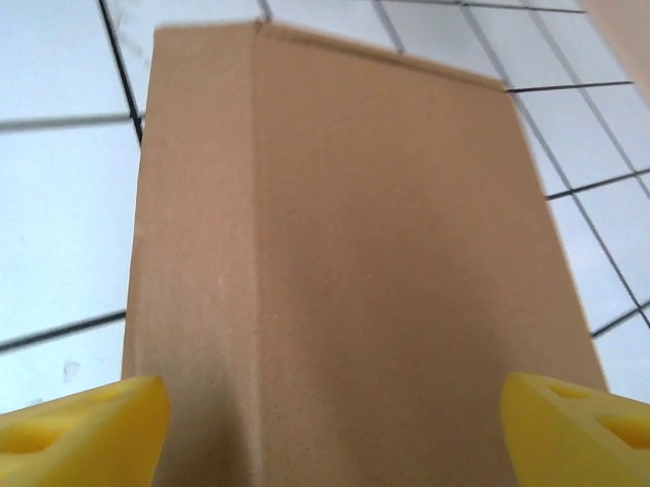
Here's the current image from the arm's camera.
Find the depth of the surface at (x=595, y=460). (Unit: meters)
Roughly 0.061 meters from the viewpoint.
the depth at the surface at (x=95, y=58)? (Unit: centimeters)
Depth: 21.0 centimeters.
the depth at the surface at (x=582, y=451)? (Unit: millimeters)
64 millimeters or so.
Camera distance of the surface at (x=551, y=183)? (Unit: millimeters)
About 313 millimeters.
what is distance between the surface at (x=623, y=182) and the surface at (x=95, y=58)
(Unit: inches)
My estimate is 16.2 inches.
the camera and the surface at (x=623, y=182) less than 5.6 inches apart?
no
